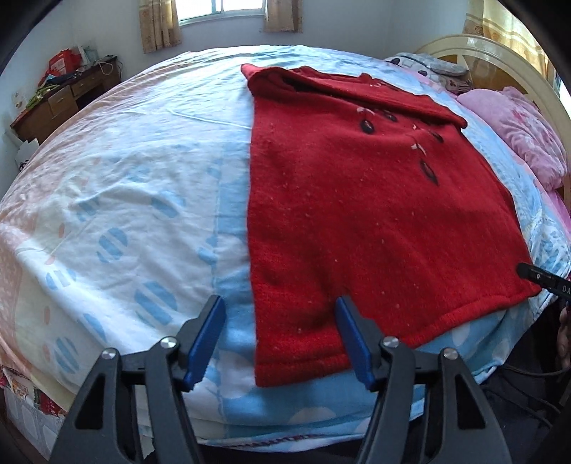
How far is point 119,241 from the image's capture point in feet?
0.410

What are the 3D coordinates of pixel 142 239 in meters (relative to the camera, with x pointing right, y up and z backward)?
(-0.092, 0.002, -0.127)

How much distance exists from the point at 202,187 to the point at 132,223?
6.0 cm

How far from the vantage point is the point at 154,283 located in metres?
0.115

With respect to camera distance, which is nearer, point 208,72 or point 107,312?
point 107,312

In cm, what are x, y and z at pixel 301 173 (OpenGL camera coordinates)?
(1.6, 5.0, -15.0)

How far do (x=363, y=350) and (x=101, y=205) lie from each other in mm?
206

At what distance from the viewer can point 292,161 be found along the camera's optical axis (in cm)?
15.5

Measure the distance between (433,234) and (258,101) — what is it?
0.231 meters

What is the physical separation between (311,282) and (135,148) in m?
0.218

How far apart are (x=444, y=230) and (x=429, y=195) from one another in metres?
0.033

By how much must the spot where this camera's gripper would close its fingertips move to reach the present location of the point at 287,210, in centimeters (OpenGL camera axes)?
(0.6, 5.5, -0.5)

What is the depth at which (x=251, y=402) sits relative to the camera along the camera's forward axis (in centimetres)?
8.9

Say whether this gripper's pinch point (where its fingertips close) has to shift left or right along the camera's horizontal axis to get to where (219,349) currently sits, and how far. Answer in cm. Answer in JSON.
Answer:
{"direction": "left", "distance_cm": 3.1}

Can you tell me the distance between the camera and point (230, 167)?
161mm

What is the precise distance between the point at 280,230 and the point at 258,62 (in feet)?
1.838

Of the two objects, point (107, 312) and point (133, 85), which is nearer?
point (107, 312)

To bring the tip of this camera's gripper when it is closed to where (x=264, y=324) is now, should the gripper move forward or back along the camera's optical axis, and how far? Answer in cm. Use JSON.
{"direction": "back", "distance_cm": 2.7}

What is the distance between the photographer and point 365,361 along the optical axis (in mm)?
66

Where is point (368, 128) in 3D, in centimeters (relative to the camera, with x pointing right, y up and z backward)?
(9.4, 12.0, -19.3)

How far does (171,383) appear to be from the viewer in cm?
5.2

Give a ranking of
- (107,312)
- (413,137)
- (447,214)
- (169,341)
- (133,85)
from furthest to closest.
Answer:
(133,85) > (413,137) > (447,214) > (107,312) > (169,341)

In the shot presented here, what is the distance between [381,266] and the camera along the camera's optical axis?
0.393 feet

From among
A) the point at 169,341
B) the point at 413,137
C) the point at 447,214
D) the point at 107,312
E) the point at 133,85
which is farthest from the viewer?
the point at 133,85

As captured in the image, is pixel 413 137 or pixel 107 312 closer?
pixel 107 312

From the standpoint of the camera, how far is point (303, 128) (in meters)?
0.179

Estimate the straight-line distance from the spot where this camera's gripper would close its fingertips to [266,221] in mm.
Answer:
49
